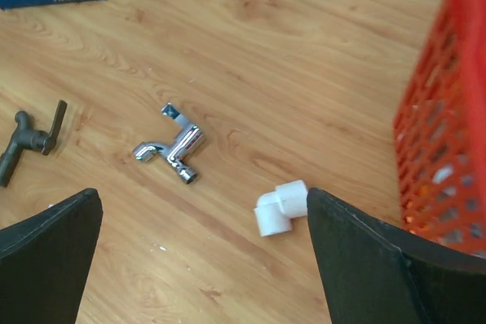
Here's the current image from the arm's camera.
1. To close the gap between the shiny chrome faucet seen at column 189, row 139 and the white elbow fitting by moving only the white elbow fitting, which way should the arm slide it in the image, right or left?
left
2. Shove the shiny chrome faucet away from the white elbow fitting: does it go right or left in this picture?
left
